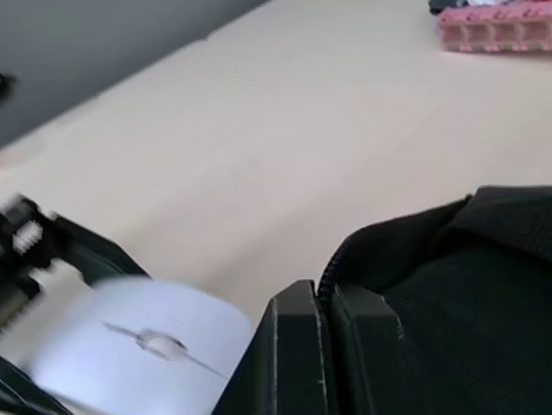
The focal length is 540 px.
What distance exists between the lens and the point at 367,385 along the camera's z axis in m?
0.062

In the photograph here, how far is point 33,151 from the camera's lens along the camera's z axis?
1.910 ft

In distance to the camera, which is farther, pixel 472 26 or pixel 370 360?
pixel 472 26

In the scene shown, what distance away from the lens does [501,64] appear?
0.440 m

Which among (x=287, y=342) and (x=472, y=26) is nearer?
(x=287, y=342)

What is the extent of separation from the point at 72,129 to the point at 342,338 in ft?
1.919

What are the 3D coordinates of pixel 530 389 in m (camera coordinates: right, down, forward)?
(0.044, 0.032, 0.092)

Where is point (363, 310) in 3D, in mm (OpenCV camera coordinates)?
(12, 15, 77)

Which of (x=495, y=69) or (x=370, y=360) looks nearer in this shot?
(x=370, y=360)

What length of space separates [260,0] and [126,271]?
62.2 centimetres

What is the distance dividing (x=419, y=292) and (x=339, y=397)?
0.052 metres

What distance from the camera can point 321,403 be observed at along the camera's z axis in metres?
0.061

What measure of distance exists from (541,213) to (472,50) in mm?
398

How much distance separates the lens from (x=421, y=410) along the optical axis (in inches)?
2.35

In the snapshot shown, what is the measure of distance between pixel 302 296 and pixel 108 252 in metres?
0.187

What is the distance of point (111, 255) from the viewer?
0.249 meters

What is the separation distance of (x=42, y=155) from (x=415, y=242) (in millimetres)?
527

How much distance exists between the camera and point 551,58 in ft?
1.391

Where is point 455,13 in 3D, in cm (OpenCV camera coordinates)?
(15.2, -16.4, 46.9)

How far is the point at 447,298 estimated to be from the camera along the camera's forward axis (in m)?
0.109

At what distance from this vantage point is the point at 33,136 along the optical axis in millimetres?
618
